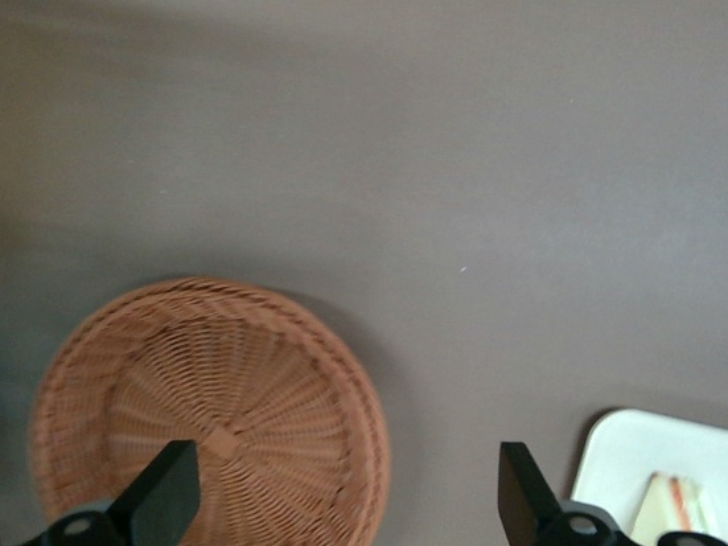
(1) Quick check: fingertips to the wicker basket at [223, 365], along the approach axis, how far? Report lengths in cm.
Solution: approximately 27.2 cm
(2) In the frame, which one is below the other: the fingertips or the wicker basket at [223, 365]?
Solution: the fingertips
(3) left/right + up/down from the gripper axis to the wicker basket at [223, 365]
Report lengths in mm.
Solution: left by 130 mm, down by 65 mm
